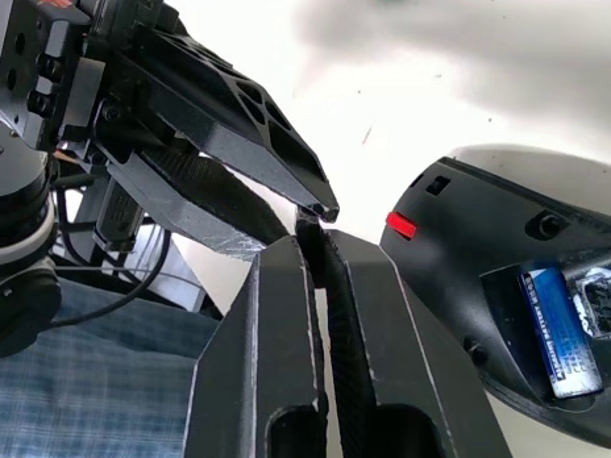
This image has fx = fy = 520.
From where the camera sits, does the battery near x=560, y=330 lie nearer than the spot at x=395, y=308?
No.
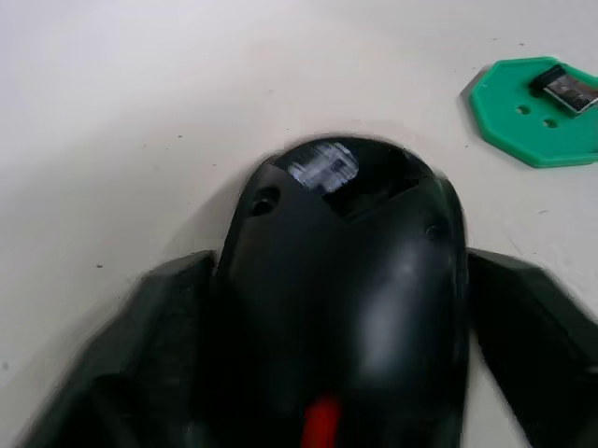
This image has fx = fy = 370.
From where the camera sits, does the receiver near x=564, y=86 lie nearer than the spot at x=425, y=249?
No.
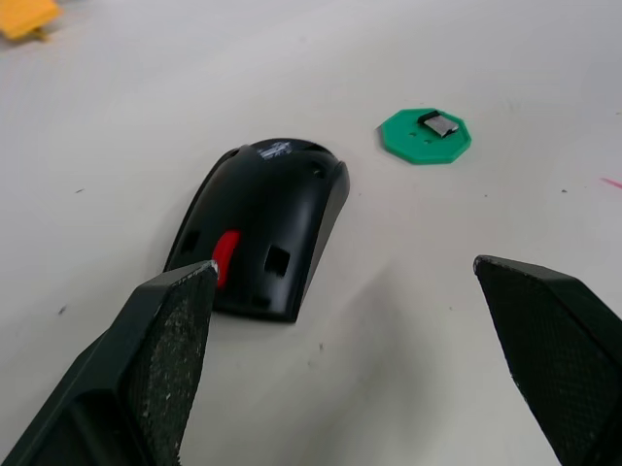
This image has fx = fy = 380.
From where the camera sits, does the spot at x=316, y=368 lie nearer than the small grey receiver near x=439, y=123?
Yes.
